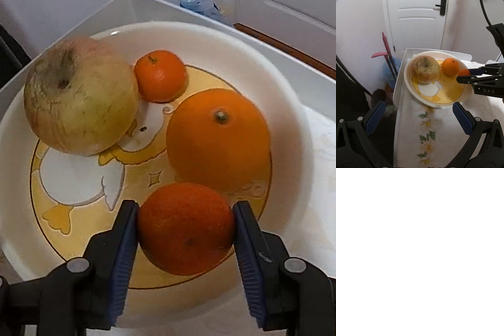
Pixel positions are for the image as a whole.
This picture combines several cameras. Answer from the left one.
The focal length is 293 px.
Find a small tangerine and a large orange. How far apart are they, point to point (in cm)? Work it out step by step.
Small tangerine: at (160, 75), depth: about 18.0 cm
Large orange: at (219, 140), depth: about 13.5 cm
Gap in the image plane: about 5.1 cm
Depth gap = 18.0 - 13.5 = 4.5 cm
Straight-line distance = sqrt(gap in the image plane^2 + depth gap^2) = sqrt(5.1^2 + 4.5^2) = 6.8 cm
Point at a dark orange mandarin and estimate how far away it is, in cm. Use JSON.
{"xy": [186, 228], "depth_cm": 9.8}
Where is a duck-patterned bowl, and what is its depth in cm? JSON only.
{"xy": [283, 97], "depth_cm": 16.3}
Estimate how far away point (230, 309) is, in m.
0.137
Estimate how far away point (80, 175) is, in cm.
17.8
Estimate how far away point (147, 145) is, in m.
0.185
